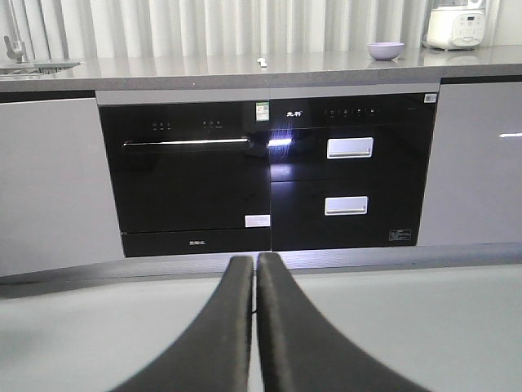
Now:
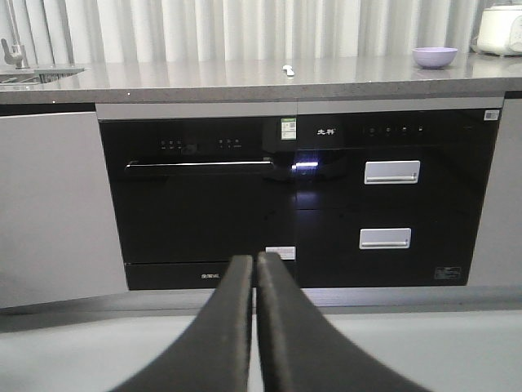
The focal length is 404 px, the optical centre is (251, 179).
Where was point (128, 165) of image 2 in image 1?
[124, 144]
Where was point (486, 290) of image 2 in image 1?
[434, 250]
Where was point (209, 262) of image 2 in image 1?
[195, 230]
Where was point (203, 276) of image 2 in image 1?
[191, 243]
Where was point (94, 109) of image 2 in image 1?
[94, 95]
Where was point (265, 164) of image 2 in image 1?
[243, 142]
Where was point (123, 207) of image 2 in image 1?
[120, 181]
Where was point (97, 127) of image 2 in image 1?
[97, 111]
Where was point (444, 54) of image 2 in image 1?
[393, 47]
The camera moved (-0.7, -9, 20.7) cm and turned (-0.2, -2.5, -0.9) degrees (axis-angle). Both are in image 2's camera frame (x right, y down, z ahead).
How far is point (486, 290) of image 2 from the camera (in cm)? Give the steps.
Same point in image 1: (434, 250)
Lens distortion: small
With the camera's turn undone = (434, 250) rotated by (0.2, 2.5, 0.9) degrees = (454, 253)
Disparity in y = 253 - 290 = -37 px
Pixels from centre = 253 - 179 = 74 px
Depth = (focal length · move down - pixels from centre · move ahead) / disparity = (404 · (-9) - 74 · 20.7) / (-37) = (-3636 - 1531.8) / (-37) = -5167.8 / (-37) = 139.7 cm
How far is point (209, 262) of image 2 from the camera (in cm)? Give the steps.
Same point in image 1: (195, 230)
Lens distortion: small
With the camera's turn undone = (195, 230) rotated by (0.2, 2.5, 0.9) degrees = (212, 228)
Disparity in y = 228 - 262 = -34 px
Pixels from centre = 228 - 179 = 49 px
Depth = (focal length · move down - pixels from centre · move ahead) / disparity = (404 · (-9) - 49 · 20.7) / (-34) = (-3636 - 1014.3) / (-34) = -4650.3 / (-34) = 136.8 cm
